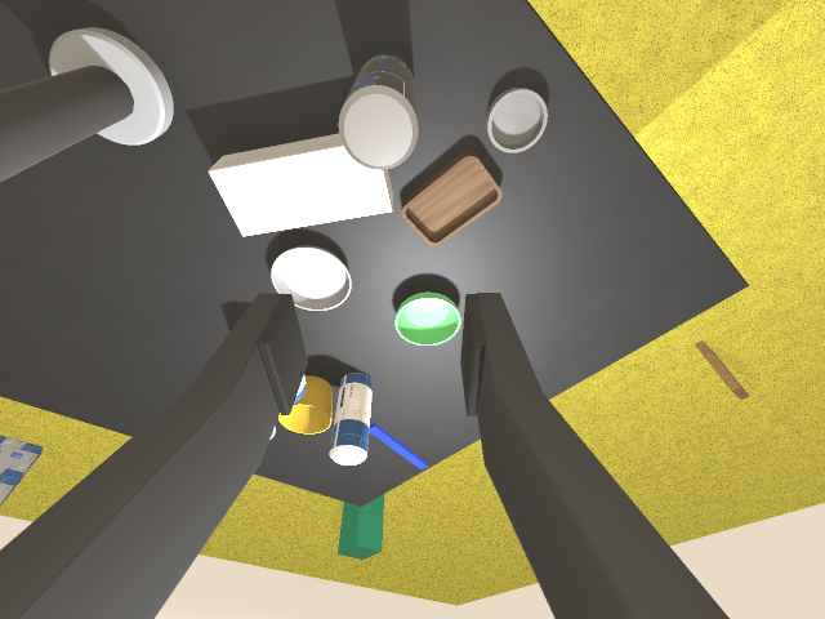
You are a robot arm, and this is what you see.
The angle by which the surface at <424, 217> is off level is 1 degree.
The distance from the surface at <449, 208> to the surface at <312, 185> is 15.0cm.
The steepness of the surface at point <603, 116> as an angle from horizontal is 1 degree.
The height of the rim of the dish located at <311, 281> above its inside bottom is 1.4cm.
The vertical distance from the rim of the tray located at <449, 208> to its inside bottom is 1.2cm.
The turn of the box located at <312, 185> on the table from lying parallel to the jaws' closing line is 9 degrees.
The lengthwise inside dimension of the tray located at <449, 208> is 9.1cm.
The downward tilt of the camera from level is 49 degrees.
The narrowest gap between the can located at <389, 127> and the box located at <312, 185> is 0.7cm.
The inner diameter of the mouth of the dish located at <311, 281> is 9.3cm.
